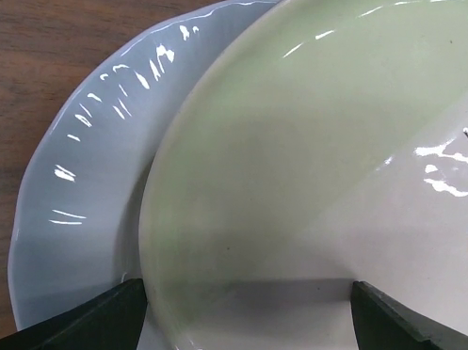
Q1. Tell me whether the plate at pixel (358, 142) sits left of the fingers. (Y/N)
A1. N

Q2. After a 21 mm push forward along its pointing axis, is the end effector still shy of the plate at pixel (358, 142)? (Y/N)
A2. Y

